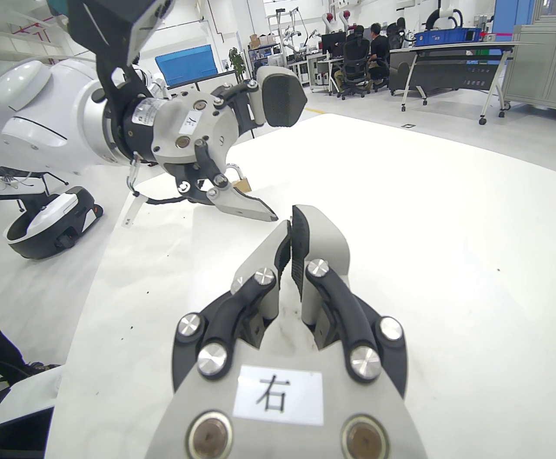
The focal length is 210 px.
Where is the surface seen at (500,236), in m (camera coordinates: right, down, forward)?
(0.199, 0.016, 0.180)

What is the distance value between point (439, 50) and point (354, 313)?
11.541ft

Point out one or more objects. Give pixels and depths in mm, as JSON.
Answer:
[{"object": "brass padlock", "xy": [242, 181], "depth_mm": 333}]

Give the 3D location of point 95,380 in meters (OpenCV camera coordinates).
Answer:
(-0.168, 0.144, 0.164)

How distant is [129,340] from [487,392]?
0.279 meters

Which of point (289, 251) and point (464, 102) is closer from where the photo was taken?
point (289, 251)

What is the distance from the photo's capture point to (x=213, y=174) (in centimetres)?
16.0

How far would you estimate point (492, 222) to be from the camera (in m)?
0.194

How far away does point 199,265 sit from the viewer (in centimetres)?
24.8

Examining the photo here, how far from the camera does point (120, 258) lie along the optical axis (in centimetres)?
30.4

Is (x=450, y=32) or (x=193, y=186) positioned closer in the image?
(x=193, y=186)

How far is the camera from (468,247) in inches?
7.13

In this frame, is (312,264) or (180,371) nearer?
(180,371)

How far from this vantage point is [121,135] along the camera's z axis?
0.168 meters

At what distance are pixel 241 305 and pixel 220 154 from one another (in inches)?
5.23

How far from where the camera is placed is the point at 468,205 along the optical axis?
219mm

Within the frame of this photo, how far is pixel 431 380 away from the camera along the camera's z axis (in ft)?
0.386

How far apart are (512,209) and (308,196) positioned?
0.224m
